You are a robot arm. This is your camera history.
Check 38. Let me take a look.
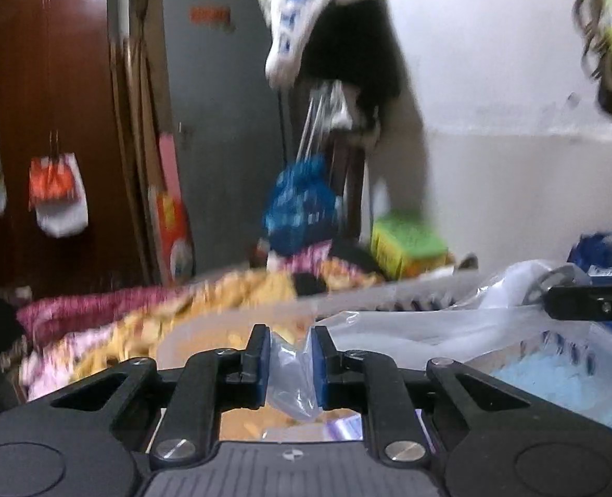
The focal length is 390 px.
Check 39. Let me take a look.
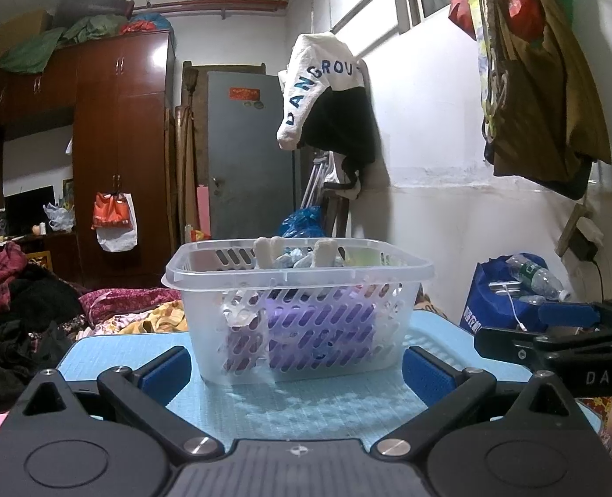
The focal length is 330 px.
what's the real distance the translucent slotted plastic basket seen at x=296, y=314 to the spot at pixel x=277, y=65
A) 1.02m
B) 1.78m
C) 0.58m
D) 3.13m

D)

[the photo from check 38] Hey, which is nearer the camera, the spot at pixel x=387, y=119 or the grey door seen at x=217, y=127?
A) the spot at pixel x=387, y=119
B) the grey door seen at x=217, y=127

A)

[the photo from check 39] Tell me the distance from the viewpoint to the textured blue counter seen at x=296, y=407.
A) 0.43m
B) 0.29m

B)

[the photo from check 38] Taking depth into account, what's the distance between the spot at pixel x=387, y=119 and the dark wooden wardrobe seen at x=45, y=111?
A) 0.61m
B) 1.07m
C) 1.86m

C)

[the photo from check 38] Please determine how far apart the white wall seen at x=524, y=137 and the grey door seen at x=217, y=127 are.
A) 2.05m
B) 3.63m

A)

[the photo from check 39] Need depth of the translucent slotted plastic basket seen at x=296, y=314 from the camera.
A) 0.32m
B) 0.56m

A)

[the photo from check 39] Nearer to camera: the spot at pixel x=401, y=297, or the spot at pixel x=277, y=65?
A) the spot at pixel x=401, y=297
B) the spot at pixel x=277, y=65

A)

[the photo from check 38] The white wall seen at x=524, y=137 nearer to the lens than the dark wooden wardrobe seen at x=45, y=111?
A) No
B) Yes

B)

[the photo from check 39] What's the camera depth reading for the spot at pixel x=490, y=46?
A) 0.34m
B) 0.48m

B)

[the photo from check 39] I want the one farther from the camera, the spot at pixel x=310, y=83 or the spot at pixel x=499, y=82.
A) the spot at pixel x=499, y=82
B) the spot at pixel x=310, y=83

B)

